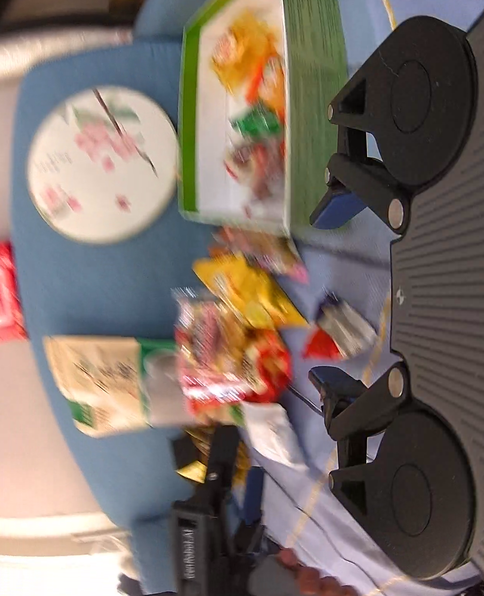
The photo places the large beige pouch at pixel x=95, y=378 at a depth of 36.1 cm.
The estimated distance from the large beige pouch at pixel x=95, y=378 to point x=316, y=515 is 34.7 cm.
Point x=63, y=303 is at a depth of 36.6 cm.
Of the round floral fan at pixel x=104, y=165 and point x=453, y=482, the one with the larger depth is the round floral fan at pixel x=104, y=165.
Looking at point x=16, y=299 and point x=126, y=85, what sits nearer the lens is point x=126, y=85.
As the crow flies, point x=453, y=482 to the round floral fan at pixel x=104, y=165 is 38.9 cm.
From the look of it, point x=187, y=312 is 35.1 cm from the camera.
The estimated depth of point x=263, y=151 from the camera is 25.0 cm.
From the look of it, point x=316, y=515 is 27.1 cm from the camera.
